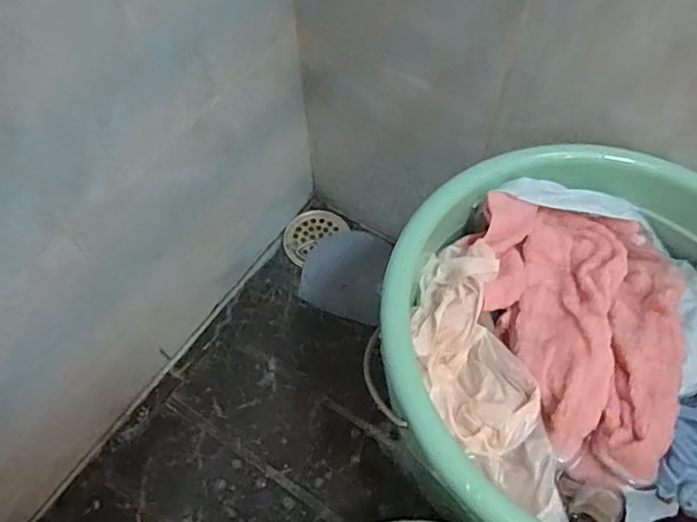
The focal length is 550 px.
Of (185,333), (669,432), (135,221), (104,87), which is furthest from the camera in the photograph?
(185,333)

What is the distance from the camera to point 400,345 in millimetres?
365

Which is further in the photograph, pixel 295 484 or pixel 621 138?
pixel 295 484

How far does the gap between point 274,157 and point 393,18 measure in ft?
0.739

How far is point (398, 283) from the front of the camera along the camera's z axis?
382mm

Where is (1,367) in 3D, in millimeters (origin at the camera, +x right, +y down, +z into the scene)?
(-286, 88, 454)

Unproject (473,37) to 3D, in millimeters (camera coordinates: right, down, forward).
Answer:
(108, -194, 479)

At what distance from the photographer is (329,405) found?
25.54 inches

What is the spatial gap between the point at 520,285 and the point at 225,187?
33.9 cm

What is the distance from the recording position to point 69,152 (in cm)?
42.2

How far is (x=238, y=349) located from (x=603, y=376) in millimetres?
439

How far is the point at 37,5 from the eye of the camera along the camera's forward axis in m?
0.353

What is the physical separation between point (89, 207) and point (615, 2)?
433 mm

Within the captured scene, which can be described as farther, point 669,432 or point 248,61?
point 248,61

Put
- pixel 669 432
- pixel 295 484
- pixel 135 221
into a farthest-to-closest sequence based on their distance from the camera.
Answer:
1. pixel 295 484
2. pixel 135 221
3. pixel 669 432

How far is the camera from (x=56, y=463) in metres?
0.590

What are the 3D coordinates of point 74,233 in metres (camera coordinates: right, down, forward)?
(-0.227, -0.023, 0.459)

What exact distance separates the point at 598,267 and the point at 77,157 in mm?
414

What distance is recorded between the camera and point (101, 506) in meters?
0.579

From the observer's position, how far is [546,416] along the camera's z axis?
38.2cm

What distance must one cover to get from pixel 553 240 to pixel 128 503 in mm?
506

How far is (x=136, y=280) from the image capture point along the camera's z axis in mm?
548

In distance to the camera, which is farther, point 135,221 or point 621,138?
point 135,221
